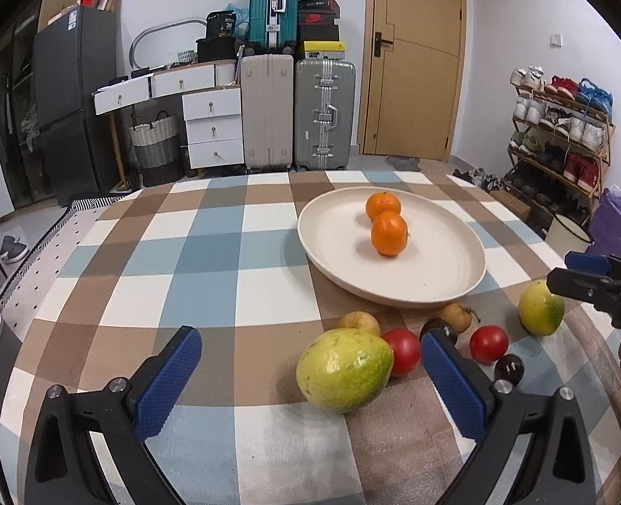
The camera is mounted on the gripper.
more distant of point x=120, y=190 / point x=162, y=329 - Point x=120, y=190
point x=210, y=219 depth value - 30.6 centimeters
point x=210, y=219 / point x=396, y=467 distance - 30.9 centimeters
